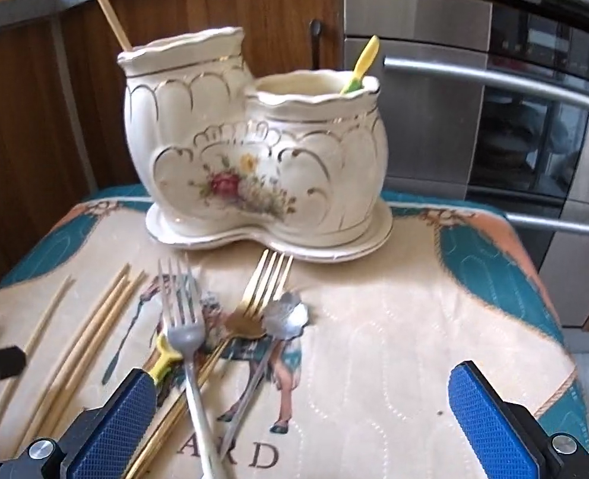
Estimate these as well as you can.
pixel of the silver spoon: (x=285, y=318)
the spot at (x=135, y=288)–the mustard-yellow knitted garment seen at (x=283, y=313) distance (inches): Mustard-yellow knitted garment not visible
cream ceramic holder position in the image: (x=256, y=154)
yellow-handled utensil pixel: (x=163, y=357)
